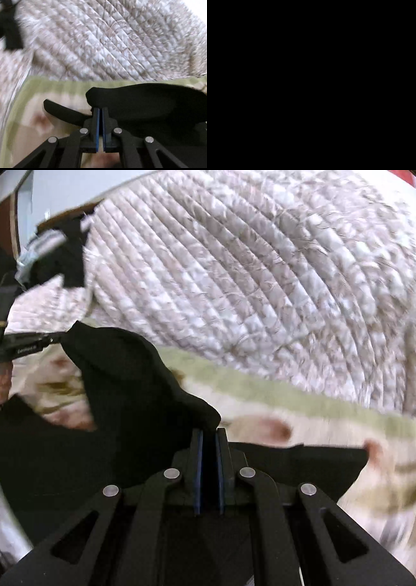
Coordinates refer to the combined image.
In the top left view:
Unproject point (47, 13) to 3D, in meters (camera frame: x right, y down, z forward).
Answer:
(-0.195, -0.247, 0.255)

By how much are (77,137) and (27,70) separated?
13.31 inches

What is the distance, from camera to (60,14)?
0.886ft

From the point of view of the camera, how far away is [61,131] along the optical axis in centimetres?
20.2

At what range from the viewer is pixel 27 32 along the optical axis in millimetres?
243

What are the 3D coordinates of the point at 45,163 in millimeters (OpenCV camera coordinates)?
(-34, 47, 39)

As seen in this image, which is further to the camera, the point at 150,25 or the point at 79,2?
the point at 150,25

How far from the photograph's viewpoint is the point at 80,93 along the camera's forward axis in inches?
12.56

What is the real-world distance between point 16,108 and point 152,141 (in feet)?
0.984

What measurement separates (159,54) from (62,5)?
433mm

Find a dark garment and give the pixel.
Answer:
[2,26]

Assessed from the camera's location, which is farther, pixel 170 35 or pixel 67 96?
pixel 170 35

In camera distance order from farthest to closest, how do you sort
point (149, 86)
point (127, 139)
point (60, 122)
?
point (60, 122) > point (149, 86) > point (127, 139)

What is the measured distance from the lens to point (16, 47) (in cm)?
24.3

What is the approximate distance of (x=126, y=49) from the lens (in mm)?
377

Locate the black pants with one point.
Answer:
(154, 104)

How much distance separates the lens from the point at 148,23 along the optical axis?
0.326 meters

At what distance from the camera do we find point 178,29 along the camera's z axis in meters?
0.310

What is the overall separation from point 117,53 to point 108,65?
6.0 cm
